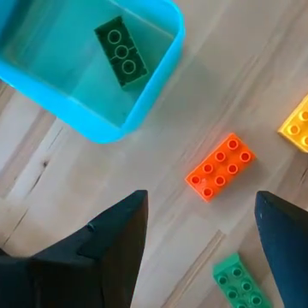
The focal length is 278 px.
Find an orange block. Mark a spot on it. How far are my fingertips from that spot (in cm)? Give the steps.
Where the fingertips would meet: at (207, 204), depth ~ 11.0 cm
Orange block: at (220, 165), depth ~ 26.1 cm
Forward = object depth - fingertip depth = 26.1 - 11.0 = 15.1 cm
Right of the fingertips ~ 2.6 cm
Down from the fingertips ~ -1.0 cm
Straight-line distance = sqrt(forward**2 + right**2 + down**2) = sqrt(15.1**2 + 2.6**2 + (-1.0)**2) = 15.4 cm
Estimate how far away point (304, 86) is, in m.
0.266
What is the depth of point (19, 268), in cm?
3.4
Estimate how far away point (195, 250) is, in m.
0.289
